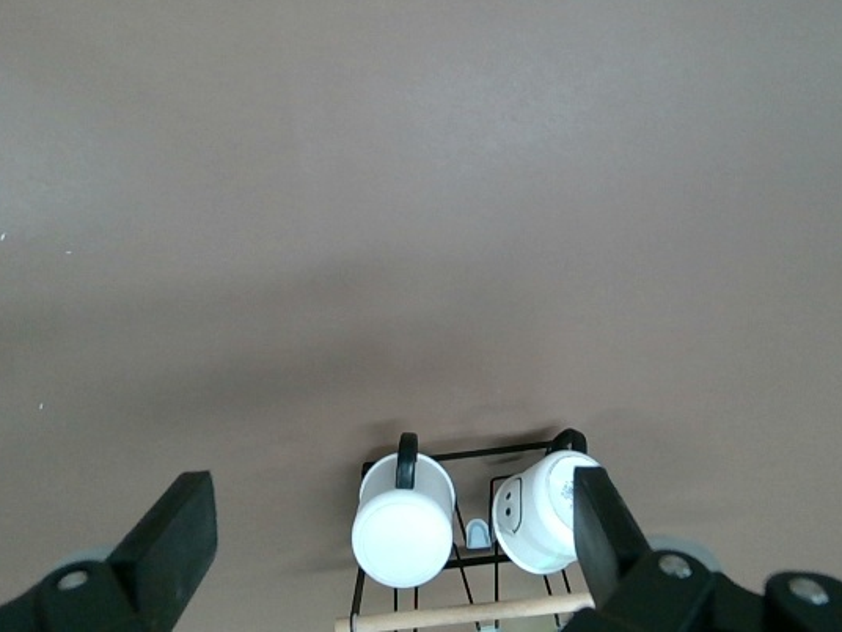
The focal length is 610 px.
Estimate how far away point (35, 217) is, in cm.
61.9
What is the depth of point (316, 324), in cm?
63.3
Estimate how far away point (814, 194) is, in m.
0.618
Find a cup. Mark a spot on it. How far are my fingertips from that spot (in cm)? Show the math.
Where the fingertips would meet: at (395, 478), depth ≈ 16.4 cm
Cup: at (402, 530), depth ≈ 51.0 cm
Ahead = object depth − fingertip depth = 51.0 − 16.4 = 34.6 cm
Right of the fingertips ≈ -1.7 cm
Down from the fingertips ≈ 17.0 cm
Total distance = √(ahead² + right² + down²) = √(34.6² + (-1.7)² + 17.0²) = 38.6 cm
